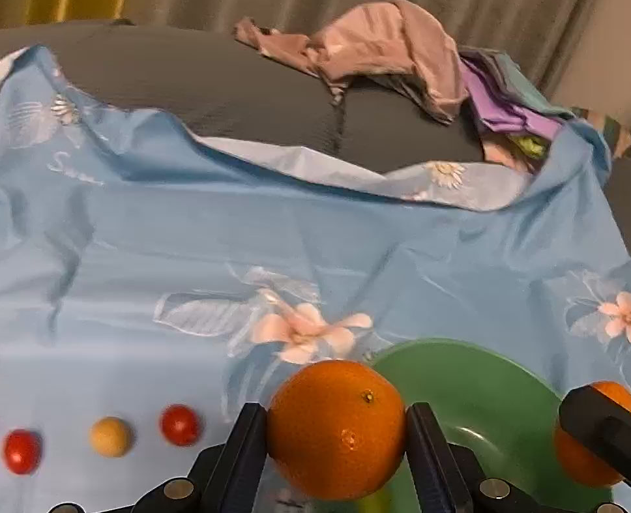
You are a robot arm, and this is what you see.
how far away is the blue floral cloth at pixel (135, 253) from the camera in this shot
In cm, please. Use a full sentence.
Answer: From where the picture was taken, the blue floral cloth at pixel (135, 253) is about 37.9 cm away.
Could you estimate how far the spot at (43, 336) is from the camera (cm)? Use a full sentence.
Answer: The spot at (43, 336) appears at a camera distance of 26.0 cm.
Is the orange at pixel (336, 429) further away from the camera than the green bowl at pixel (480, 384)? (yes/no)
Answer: No
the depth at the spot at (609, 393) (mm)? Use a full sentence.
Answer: The range from the camera to the spot at (609, 393) is 116 mm.
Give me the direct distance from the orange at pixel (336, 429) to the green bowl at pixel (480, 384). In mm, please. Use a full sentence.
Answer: A string stretched from the orange at pixel (336, 429) to the green bowl at pixel (480, 384) would measure 237 mm.
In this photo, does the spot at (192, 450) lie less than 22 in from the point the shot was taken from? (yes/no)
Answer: Yes
